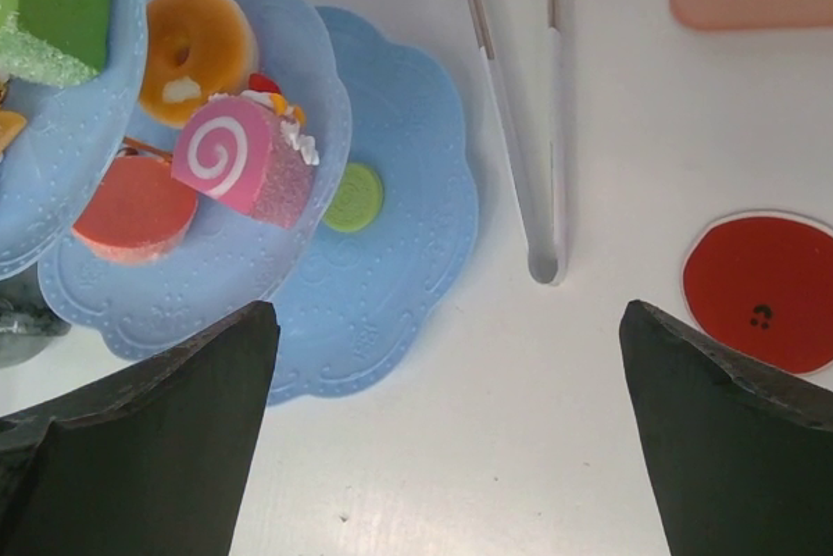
Which way should the camera turn, right or left, for the orange tart at pixel (196,45) to still be visible after whatever is at the centre of the current view has left the frame?
a. right
b. left
b.
If the picture were flipped upside down, would the orange tart at pixel (196,45) be below the pink swirl roll at pixel (238,160)?
a. yes
b. no
a.
If the camera pans right, does the pink swirl roll at pixel (238,160) leave the frame later or earlier than whatever is at the centre right now?
a. earlier
b. later
a.
